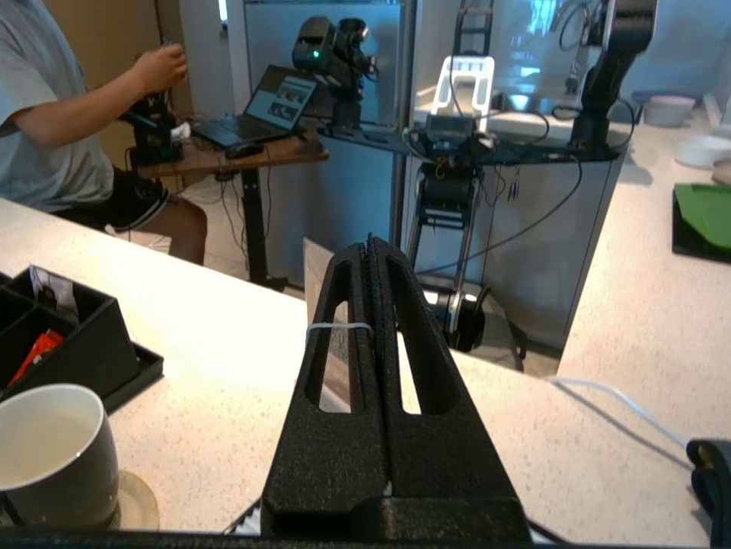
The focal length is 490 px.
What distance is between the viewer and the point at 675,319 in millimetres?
598

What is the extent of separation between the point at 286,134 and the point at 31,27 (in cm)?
66.1

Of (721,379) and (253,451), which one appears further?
(721,379)

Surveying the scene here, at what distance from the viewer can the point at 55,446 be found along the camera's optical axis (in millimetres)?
326

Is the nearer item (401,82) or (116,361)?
(116,361)

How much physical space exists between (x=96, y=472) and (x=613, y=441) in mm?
414

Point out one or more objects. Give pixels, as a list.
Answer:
- thin white string (339, 325)

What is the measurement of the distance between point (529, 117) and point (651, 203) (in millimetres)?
578

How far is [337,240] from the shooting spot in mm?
1790

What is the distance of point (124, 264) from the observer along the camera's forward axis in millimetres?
687

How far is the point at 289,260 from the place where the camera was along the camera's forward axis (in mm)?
1951

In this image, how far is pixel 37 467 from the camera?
1.050 feet

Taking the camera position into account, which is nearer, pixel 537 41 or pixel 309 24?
pixel 309 24

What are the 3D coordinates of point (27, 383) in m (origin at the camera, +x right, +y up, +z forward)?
(-0.276, -0.089, 0.376)

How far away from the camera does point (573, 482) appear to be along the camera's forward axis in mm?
403

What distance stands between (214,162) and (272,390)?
910 mm

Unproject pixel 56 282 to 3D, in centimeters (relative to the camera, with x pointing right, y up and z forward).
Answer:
(-30.9, -0.8, 46.5)

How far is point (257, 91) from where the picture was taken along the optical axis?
158.6cm
